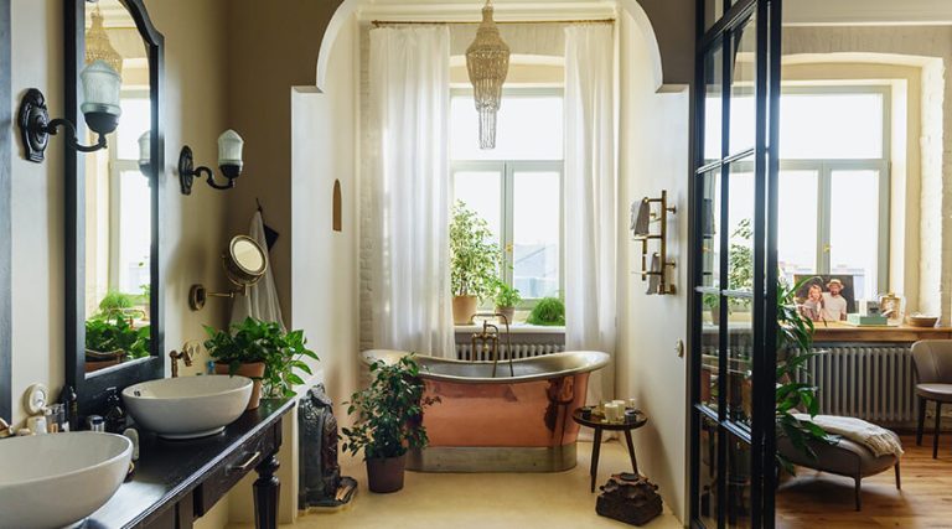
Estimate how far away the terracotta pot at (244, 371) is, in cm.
265.6
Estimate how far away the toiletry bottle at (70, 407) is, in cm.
198.0
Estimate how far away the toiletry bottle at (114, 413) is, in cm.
213.9
